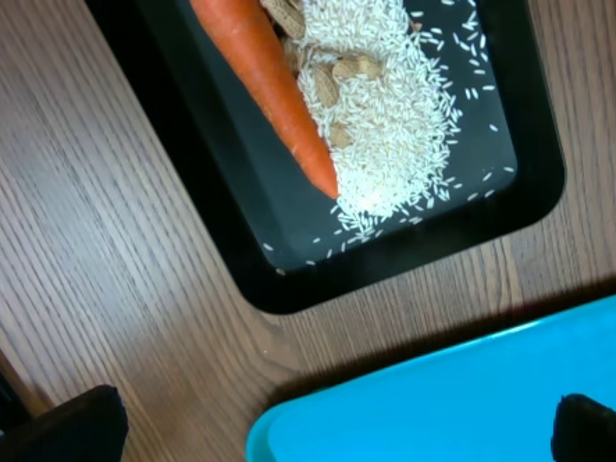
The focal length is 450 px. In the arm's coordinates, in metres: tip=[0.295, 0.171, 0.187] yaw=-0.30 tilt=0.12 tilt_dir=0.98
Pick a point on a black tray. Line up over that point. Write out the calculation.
Black tray: pixel (232, 160)
Going straight down, the gripper lands at: (330, 200)
Error right in the image ≈ -0.058 m
Error up in the image ≈ 0.024 m
Image right, in the arm's axes = (cos(yaw), sin(yaw)) = (cos(-0.30), sin(-0.30)) = (0.955, -0.296)
Image up, in the arm's axes = (-sin(yaw), cos(yaw)) = (0.296, 0.955)
Move = error right × image right + error up × image up = -0.058 × (0.955, -0.296) + 0.024 × (0.296, 0.955) = (-0.048, 0.040) m
New position = tip + move = (0.295, 0.171) + (-0.048, 0.040) = (0.247, 0.211) m
Length of the move = √((-0.048)² + 0.040²) = 0.062 m
Already lined up (within 0.02 m)? 0.062 ≥ 0.02, so no
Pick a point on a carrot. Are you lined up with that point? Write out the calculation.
Carrot: pixel (235, 22)
Going straight down, the gripper lands at: (330, 200)
Error right in the image ≈ -0.046 m
Error up in the image ≈ 0.094 m
Image right, in the arm's axes = (cos(yaw), sin(yaw)) = (cos(-0.30), sin(-0.30)) = (0.955, -0.296)
Image up, in the arm's axes = (-sin(yaw), cos(yaw)) = (0.296, 0.955)
Move = error right × image right + error up × image up = -0.046 × (0.955, -0.296) + 0.094 × (0.296, 0.955) = (-0.016, 0.103) m
New position = tip + move = (0.295, 0.171) + (-0.016, 0.103) = (0.279, 0.274) m
Length of the move = √((-0.016)² + 0.103²) = 0.104 m
Lined up (within 0.02 m)? 0.104 ≥ 0.02, so no
